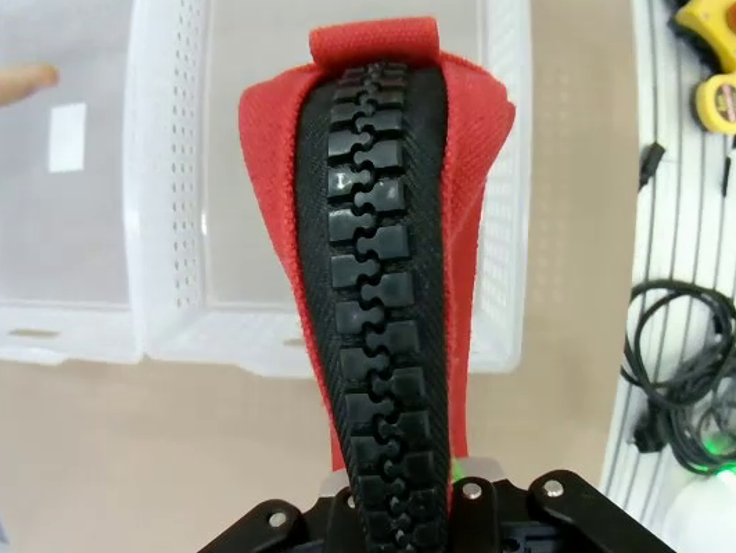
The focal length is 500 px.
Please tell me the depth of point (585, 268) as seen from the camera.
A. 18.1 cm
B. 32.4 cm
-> B. 32.4 cm
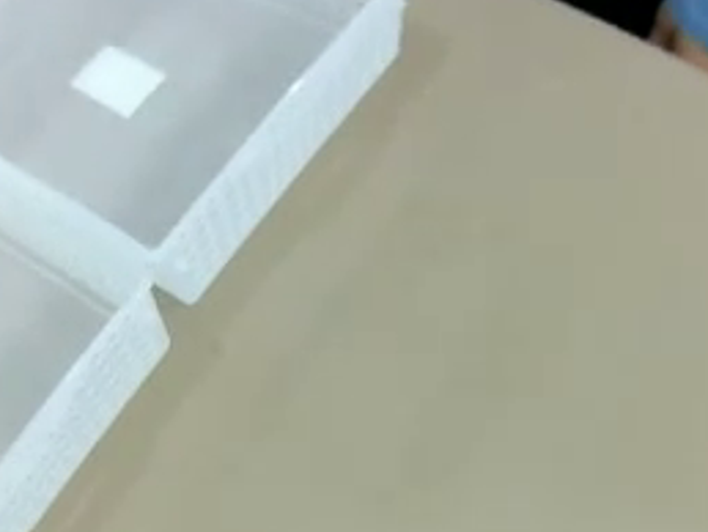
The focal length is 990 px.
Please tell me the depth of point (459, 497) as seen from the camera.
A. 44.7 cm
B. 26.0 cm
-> A. 44.7 cm
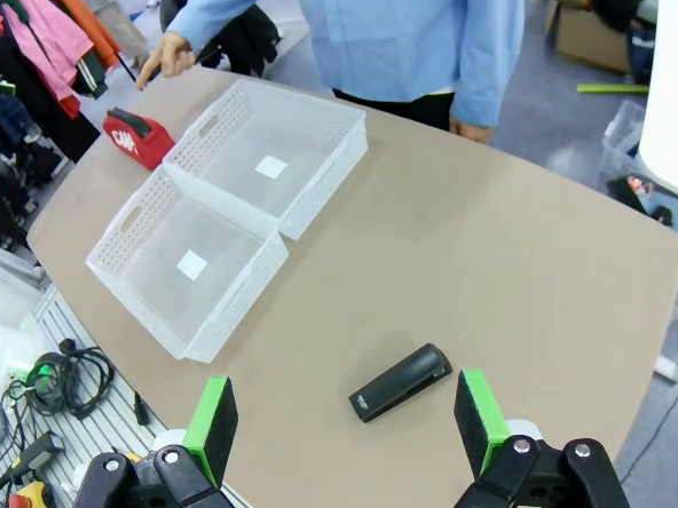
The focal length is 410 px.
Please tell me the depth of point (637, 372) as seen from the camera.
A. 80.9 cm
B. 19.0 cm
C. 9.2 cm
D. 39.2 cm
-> D. 39.2 cm
